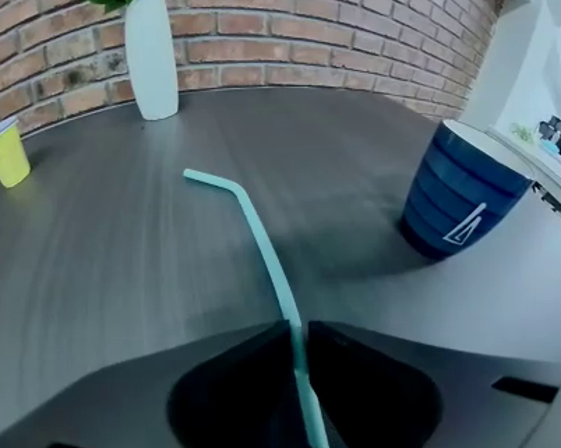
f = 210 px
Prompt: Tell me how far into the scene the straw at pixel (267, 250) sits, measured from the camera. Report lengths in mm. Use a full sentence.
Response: The distance from the camera to the straw at pixel (267, 250) is 149 millimeters.

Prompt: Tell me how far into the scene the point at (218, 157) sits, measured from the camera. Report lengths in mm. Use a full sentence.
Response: The distance from the camera to the point at (218, 157) is 236 millimeters.

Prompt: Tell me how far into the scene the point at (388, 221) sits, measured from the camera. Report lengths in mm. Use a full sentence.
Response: The distance from the camera to the point at (388, 221) is 180 millimeters.

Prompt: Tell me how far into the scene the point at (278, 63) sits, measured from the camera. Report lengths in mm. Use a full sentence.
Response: The distance from the camera to the point at (278, 63) is 448 millimeters.

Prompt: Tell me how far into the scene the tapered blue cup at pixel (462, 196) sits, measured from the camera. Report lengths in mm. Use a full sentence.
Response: The distance from the camera to the tapered blue cup at pixel (462, 196) is 102 millimeters.

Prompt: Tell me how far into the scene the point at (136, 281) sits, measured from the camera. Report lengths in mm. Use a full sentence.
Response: The distance from the camera to the point at (136, 281) is 129 millimeters.

